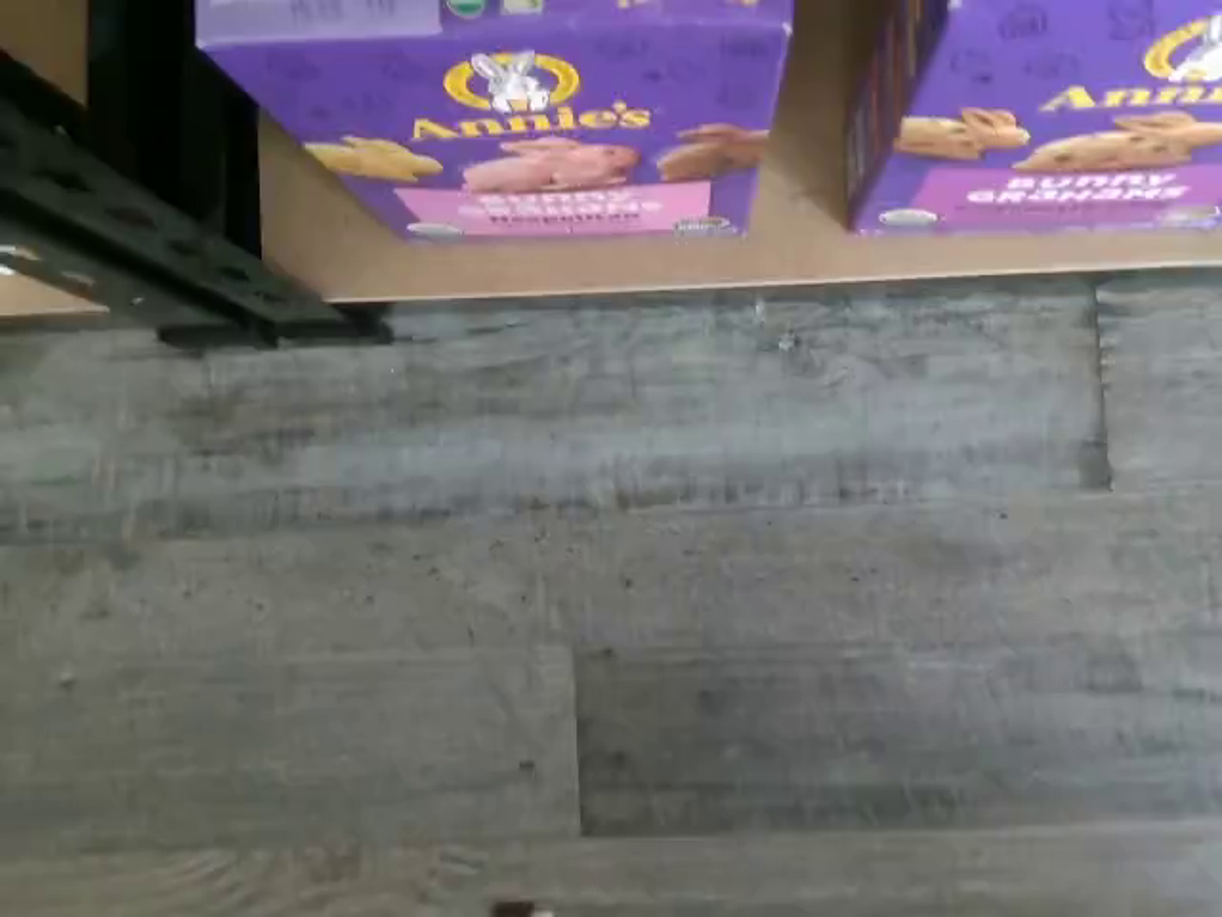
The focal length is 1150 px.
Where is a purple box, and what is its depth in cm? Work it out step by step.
Pixel: (478, 119)
Edges: (277, 119), (772, 119)
Apparent size = 772 - 277 = 495 px
Physical size ≈ 13.6 cm
Depth = focal length × physical size / apparent size = 1150 × 13.6 / 495 = 31.6 cm
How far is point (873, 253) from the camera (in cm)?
45.6
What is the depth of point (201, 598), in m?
0.54
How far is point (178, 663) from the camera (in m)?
0.54
